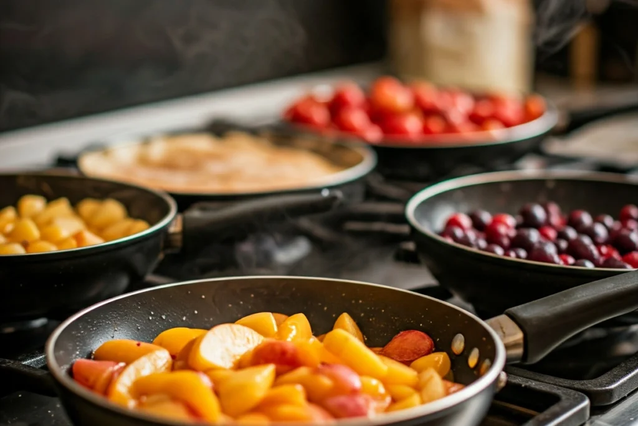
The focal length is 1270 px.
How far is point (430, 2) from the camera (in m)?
1.453
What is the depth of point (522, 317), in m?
0.702
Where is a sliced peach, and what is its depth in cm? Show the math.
Position in the image: (182, 391)
Edges: (137, 378), (218, 401)
Apparent span = sqrt((218 - 137)^2 + (401 - 378)^2) = 84 px
Physical span ≈ 4.4 cm
Depth = focal length * physical span / apparent span = 1270 * 4.4 / 84 = 66.5 cm
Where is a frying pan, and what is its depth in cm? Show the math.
Position in the image: (334, 153)
Edges: (81, 153), (375, 166)
Apparent span = sqrt((375 - 81)^2 + (166 - 153)^2) = 294 px
Physical span ≈ 25.5 cm
Depth = focal length * physical span / apparent span = 1270 * 25.5 / 294 = 110.2 cm
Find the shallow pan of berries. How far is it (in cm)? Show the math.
Position in the image: (426, 124)
Edges: (283, 114), (549, 131)
Apparent span = sqrt((549 - 283)^2 + (131 - 114)^2) = 267 px
Physical span ≈ 25.7 cm
Depth = focal length * physical span / apparent span = 1270 * 25.7 / 267 = 122.2 cm
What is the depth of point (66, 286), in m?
0.798
